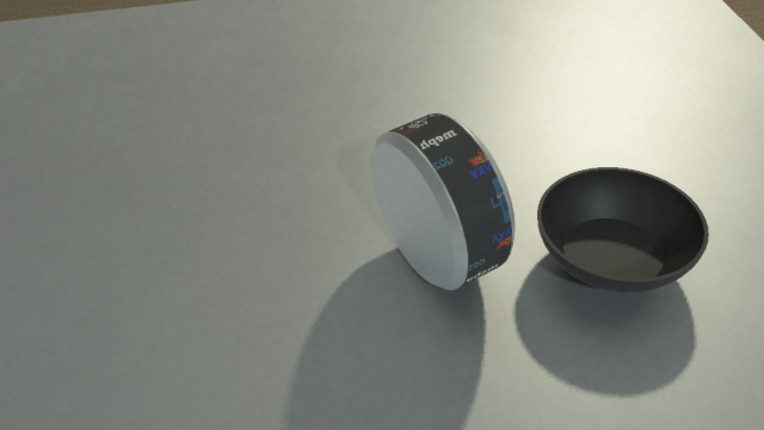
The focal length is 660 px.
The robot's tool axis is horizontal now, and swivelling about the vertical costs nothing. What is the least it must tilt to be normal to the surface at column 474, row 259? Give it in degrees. 1 degree
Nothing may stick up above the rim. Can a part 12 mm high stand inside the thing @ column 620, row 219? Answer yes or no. yes
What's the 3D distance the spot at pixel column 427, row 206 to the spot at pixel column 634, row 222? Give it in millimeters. 132 mm
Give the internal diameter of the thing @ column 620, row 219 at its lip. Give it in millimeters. 78 mm
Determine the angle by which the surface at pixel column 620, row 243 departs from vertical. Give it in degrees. 90 degrees
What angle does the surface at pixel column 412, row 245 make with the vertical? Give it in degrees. 0 degrees
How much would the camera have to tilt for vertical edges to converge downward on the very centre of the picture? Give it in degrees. 46 degrees
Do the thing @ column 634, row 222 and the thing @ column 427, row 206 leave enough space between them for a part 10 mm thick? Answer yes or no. yes
